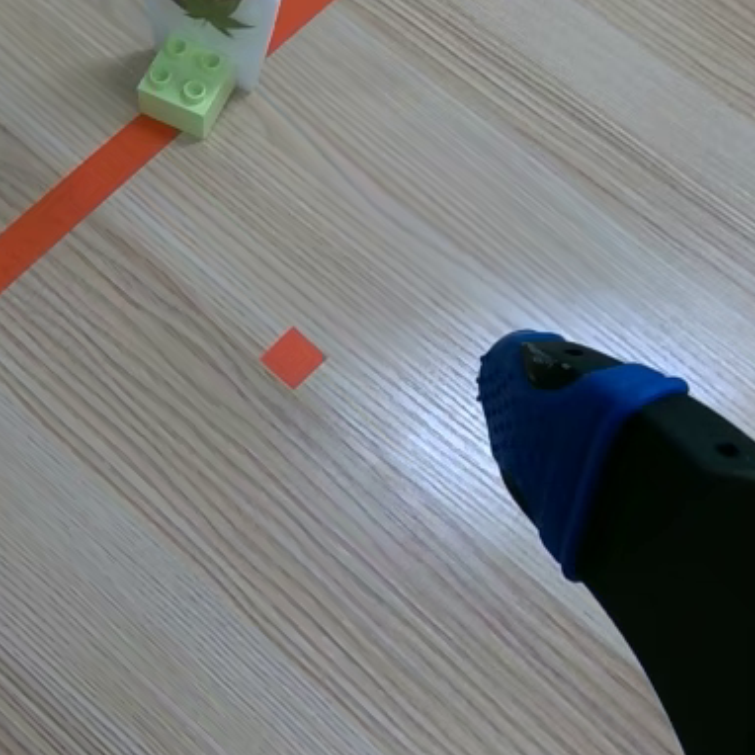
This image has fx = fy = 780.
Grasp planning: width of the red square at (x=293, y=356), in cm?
around 2.0 centimetres

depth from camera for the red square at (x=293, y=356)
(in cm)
around 31.6 centimetres

